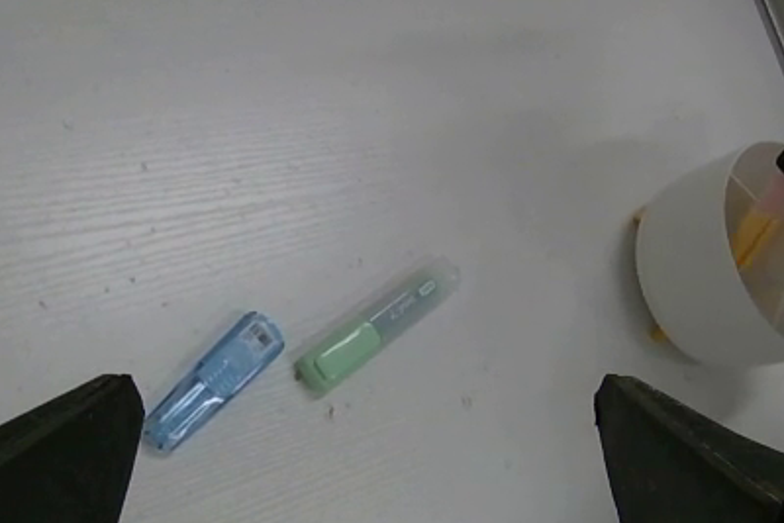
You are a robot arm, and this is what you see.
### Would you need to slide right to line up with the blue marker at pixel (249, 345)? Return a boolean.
False

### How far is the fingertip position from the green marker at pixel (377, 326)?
28.6 centimeters.

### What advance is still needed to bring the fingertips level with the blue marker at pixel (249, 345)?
14.8 centimeters.

